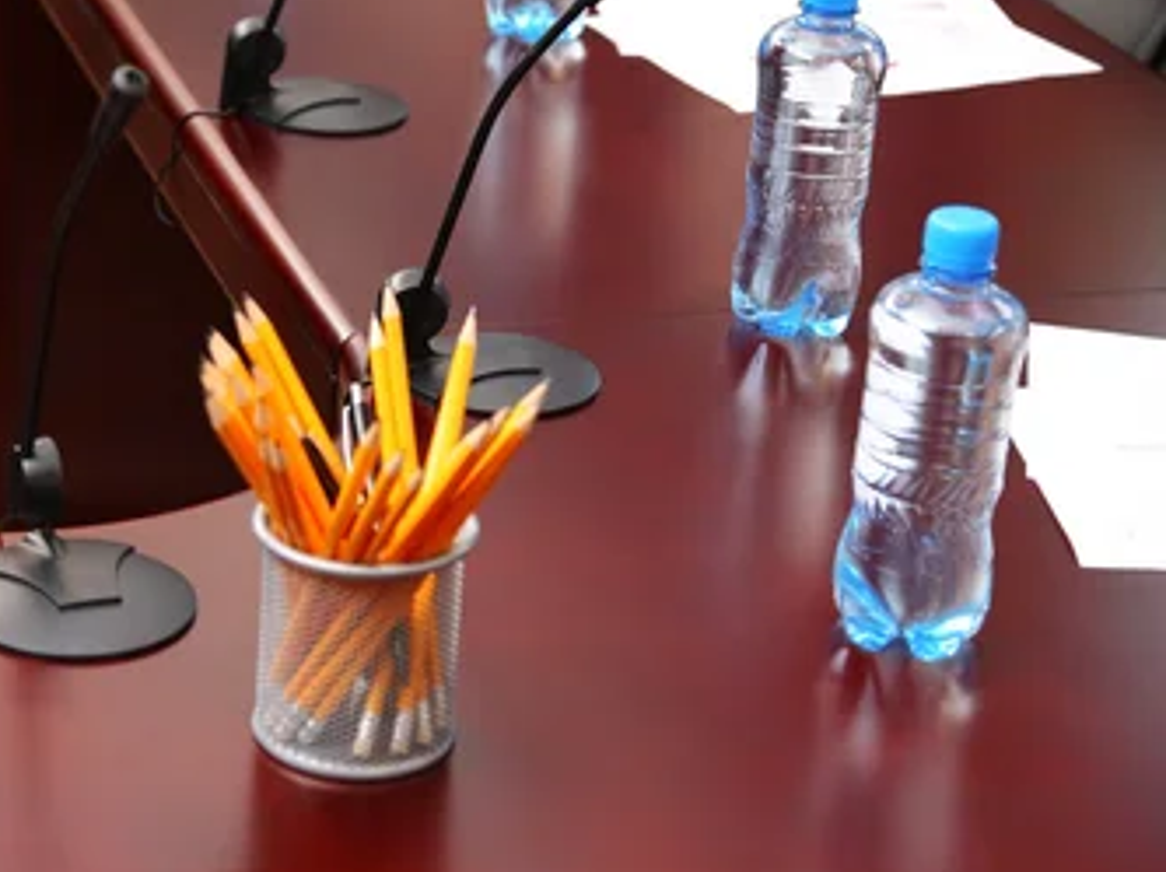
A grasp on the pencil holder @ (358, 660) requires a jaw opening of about 0.09 m.
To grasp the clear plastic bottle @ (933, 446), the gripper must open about 0.07 m.
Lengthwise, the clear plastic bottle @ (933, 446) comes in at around 0.21 m.
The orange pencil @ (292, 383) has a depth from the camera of 2.07 m.
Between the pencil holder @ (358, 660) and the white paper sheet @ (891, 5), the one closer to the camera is the pencil holder.
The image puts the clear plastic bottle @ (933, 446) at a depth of 2.21 m.
